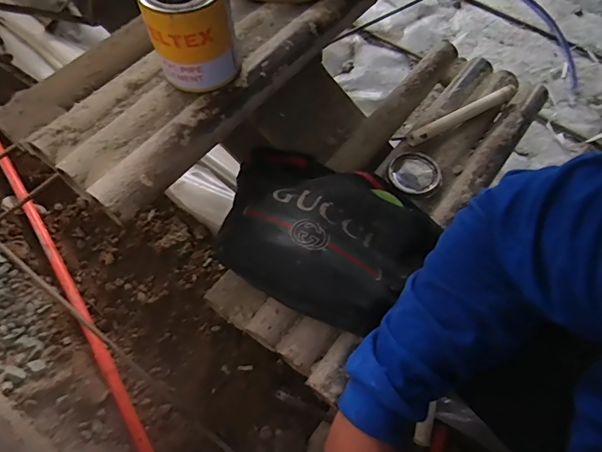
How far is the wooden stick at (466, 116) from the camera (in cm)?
64.9
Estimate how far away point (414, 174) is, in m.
0.612
